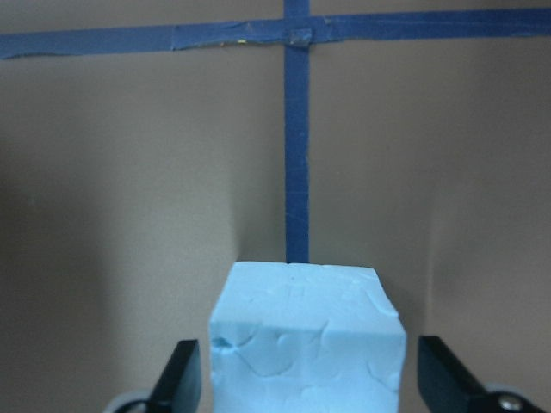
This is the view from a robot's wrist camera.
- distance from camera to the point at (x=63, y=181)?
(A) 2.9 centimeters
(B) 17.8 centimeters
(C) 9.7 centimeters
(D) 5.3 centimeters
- B
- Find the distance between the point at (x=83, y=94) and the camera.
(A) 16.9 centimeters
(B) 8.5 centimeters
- A
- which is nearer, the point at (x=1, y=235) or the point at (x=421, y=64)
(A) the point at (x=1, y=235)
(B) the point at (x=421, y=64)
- B
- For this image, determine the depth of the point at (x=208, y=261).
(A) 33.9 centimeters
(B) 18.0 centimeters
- B
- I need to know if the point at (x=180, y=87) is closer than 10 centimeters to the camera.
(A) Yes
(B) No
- B
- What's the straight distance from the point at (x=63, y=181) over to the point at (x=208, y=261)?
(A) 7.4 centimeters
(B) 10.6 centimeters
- A
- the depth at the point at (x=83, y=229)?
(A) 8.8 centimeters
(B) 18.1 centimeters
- B
